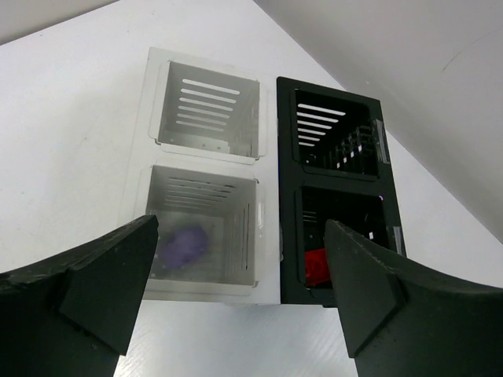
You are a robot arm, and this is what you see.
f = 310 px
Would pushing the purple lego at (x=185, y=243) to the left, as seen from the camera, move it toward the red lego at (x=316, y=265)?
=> no
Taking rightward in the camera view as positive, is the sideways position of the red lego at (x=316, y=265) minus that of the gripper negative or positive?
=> positive
